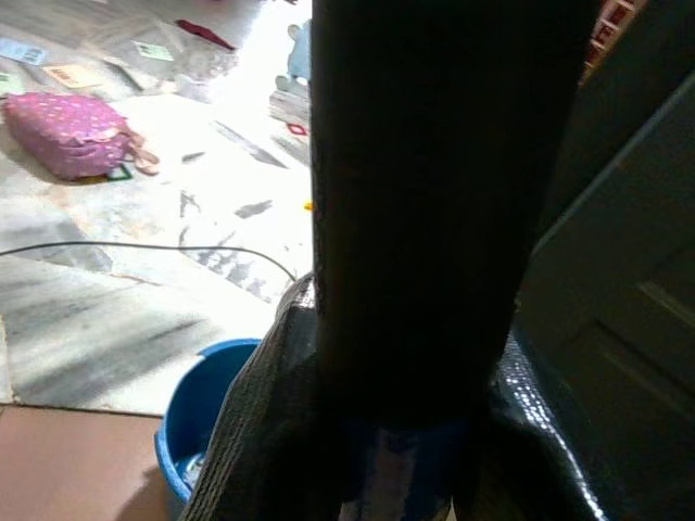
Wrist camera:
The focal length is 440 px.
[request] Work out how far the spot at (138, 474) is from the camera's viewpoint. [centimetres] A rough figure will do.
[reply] The camera is separated from the spot at (138, 474) by 74 centimetres.
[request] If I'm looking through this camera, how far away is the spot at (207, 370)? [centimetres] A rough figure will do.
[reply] From the lens, the spot at (207, 370) is about 68 centimetres away.
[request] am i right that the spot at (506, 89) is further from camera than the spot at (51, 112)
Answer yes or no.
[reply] no
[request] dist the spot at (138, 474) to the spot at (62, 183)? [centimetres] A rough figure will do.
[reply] In the real scene, the spot at (138, 474) and the spot at (62, 183) are separated by 76 centimetres, point to point.
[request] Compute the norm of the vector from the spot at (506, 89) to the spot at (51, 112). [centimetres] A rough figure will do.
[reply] The spot at (51, 112) lies at a distance from the spot at (506, 89) of about 131 centimetres.
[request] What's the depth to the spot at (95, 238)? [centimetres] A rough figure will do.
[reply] Along the camera's viewing axis, the spot at (95, 238) is 103 centimetres out.
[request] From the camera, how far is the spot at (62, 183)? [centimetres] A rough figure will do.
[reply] The spot at (62, 183) appears at a camera distance of 111 centimetres.
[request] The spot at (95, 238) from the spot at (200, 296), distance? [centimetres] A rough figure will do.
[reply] Between the spot at (95, 238) and the spot at (200, 296), the distance is 28 centimetres.
